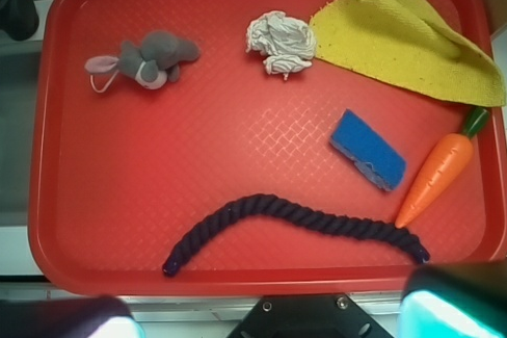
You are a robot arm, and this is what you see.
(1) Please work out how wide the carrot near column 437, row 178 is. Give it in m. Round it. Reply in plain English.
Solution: To fit around the carrot near column 437, row 178, the fingers should spread 0.03 m.
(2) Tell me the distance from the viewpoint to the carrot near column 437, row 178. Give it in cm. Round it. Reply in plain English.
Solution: The carrot near column 437, row 178 has a depth from the camera of 28 cm.
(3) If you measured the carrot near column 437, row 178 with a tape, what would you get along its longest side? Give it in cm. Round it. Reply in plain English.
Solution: The physical length of the carrot near column 437, row 178 comes to roughly 12 cm.
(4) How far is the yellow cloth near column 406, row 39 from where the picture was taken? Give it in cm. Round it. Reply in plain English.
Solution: The yellow cloth near column 406, row 39 has a depth from the camera of 31 cm.
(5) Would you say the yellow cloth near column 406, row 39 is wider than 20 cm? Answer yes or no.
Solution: No.
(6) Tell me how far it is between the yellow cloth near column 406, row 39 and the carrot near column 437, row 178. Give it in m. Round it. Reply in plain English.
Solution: The Euclidean distance from the yellow cloth near column 406, row 39 to the carrot near column 437, row 178 measures 0.13 m.
